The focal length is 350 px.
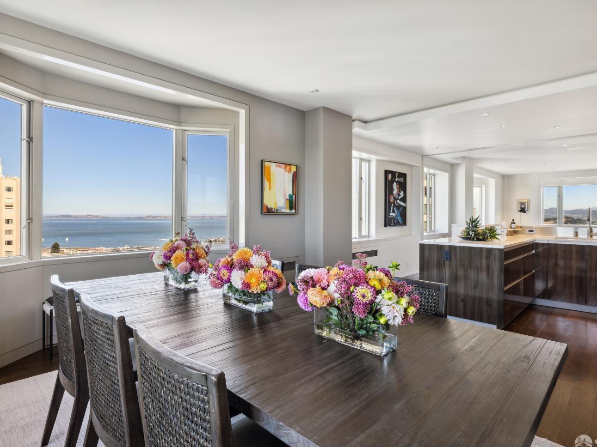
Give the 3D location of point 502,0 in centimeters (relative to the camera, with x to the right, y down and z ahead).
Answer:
(128, -140, 221)

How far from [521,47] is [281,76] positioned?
206 centimetres

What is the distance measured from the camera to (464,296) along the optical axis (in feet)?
13.0

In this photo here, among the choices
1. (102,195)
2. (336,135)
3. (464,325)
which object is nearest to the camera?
(464,325)

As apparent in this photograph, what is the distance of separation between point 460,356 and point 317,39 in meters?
2.44

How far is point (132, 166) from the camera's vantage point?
4.04m

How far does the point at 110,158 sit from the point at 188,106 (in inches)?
42.7

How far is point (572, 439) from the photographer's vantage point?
6.33ft

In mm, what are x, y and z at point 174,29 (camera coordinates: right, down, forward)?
(-916, -1434, 2618)

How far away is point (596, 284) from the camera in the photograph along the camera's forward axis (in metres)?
4.33

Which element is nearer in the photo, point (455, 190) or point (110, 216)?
point (110, 216)

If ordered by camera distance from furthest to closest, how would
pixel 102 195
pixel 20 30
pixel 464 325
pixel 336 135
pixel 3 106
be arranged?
pixel 336 135
pixel 102 195
pixel 3 106
pixel 20 30
pixel 464 325

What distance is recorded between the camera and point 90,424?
1527 mm

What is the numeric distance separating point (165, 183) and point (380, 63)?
271 centimetres

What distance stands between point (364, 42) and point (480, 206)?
8894 millimetres

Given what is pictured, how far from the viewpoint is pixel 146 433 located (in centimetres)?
105

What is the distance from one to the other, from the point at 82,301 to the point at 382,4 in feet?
7.78

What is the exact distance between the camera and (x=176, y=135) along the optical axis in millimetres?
4279

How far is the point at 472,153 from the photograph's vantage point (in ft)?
23.0

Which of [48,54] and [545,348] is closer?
[545,348]

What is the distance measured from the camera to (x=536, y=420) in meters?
0.88

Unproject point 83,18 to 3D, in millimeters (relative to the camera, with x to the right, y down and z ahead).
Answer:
(-1512, -1443, 2496)

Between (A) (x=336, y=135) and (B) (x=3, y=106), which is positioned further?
(A) (x=336, y=135)
